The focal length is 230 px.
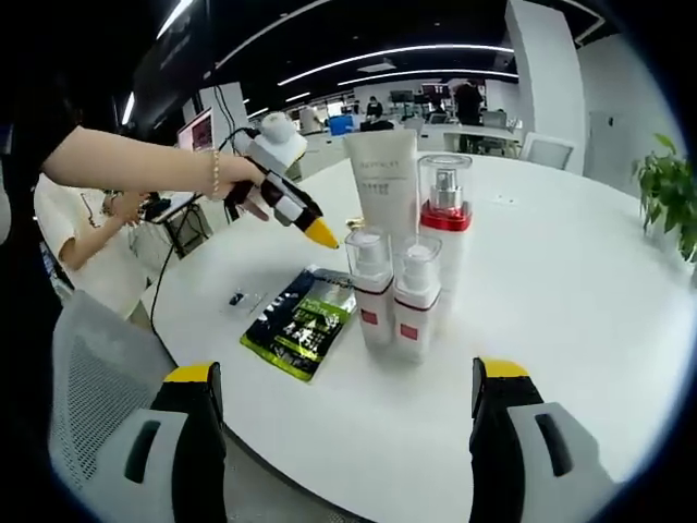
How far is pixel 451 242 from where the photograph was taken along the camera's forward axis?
0.508 ft

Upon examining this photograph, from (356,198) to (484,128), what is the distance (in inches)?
121.14

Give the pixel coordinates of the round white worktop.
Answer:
(566, 294)

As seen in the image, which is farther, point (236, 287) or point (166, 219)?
point (166, 219)

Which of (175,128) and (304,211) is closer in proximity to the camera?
(304,211)

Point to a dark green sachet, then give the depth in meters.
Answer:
(300,323), 0.261 meters

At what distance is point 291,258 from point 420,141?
207.5cm

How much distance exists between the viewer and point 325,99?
14.687 ft

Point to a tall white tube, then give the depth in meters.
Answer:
[382, 185], 0.177 meters

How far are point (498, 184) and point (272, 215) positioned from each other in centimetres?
63.7

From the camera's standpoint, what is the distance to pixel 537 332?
176 mm

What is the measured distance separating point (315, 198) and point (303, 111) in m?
4.188

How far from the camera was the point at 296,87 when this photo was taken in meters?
4.096

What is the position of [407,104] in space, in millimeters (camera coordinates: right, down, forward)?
(1366, -3485, 4073)

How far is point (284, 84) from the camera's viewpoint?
13.039ft

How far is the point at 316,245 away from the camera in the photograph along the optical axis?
0.410 m

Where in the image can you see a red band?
[444,213]

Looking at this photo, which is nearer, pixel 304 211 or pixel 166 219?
pixel 304 211

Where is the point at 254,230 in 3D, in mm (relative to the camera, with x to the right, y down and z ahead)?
(-228, -79, 539)

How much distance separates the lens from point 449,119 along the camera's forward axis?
335.1 centimetres

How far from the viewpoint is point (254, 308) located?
301 millimetres
